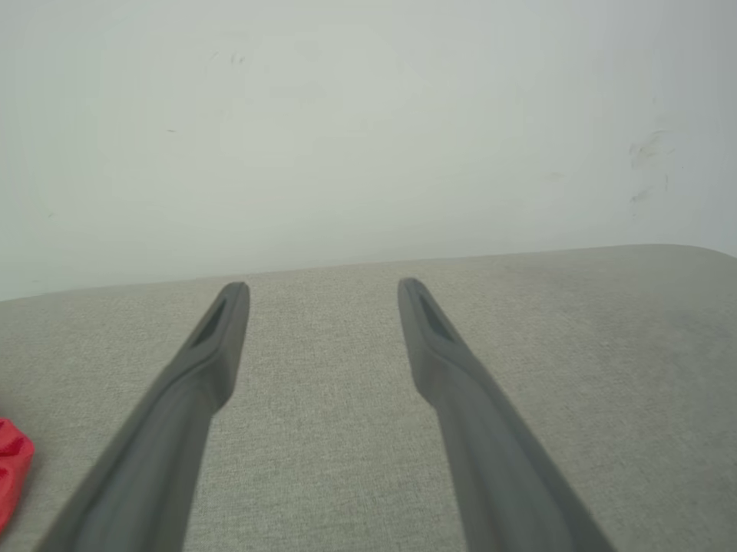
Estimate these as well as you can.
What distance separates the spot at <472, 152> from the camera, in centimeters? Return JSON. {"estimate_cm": 64.4}
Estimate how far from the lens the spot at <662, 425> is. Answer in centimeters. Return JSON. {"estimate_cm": 26.9}
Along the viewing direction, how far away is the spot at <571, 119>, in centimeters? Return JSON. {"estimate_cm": 65.7}
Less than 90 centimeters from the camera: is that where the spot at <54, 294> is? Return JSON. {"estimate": true}
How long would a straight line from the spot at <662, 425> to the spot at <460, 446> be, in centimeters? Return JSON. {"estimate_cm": 28.6}
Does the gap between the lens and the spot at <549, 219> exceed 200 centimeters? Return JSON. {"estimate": false}
